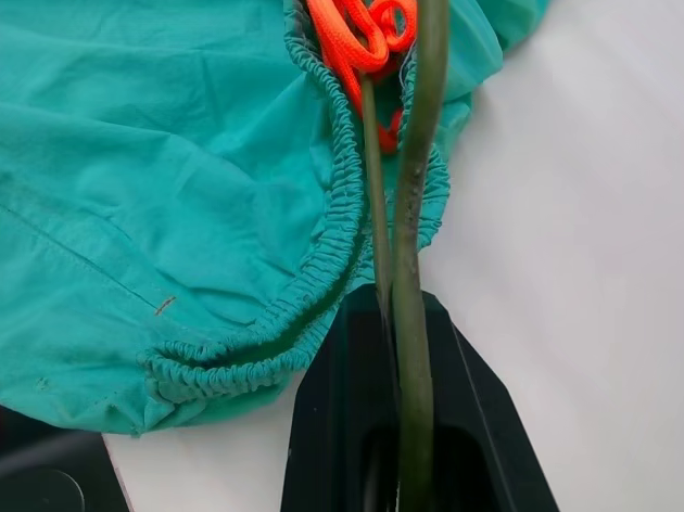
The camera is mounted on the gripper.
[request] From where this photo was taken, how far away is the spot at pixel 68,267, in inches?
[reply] That's 5.8 in.
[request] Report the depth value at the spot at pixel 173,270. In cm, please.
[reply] Roughly 14.6 cm from the viewpoint.
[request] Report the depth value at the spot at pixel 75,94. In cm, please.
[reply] About 17.1 cm from the camera.
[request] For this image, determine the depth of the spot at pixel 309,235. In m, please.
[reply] About 0.140 m from the camera.
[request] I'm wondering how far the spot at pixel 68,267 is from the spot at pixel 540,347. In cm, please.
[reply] Just about 18.8 cm.
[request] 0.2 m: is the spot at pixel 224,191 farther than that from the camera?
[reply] No
